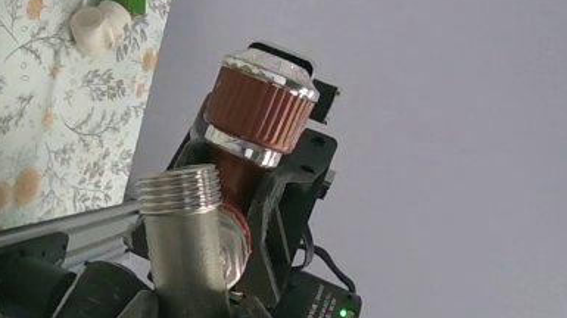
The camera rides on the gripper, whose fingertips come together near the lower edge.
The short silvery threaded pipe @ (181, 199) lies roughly 3.1 centimetres from the fingertips.
